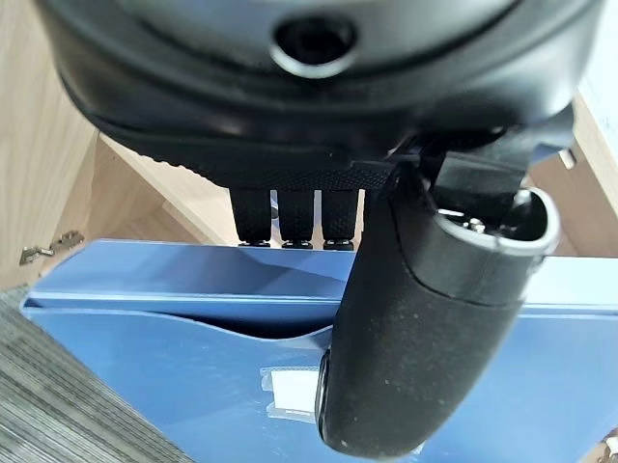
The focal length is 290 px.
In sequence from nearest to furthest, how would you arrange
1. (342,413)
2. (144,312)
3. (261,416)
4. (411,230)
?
(411,230) < (342,413) < (144,312) < (261,416)

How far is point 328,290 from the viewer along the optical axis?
0.352 ft

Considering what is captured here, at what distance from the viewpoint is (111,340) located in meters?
0.116

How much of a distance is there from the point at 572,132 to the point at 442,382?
64 mm

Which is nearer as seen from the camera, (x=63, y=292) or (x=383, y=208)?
(x=383, y=208)

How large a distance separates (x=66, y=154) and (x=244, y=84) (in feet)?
1.383

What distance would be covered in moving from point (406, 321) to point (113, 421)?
688 mm

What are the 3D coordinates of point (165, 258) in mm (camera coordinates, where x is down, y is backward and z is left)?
(6, -116, 62)

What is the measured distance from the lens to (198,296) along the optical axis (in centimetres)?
10.7

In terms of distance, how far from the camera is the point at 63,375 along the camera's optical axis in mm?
518

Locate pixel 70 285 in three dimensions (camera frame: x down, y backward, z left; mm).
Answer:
(15, -110, 95)

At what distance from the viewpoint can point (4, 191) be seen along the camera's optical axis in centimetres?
33.3

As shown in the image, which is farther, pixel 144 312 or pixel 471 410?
pixel 471 410

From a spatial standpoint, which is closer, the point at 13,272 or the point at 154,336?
the point at 154,336

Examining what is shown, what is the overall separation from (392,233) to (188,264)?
85mm

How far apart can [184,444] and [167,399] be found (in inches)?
1.81

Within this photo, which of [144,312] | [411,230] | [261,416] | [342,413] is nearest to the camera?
[411,230]

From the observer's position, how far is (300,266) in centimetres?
11.9

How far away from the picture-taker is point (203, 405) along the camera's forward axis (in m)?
0.151

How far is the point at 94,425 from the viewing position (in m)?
0.513

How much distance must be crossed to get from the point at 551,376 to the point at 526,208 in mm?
115

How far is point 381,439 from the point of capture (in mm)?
86

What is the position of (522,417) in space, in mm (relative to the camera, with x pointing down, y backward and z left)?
(93, -156, -107)
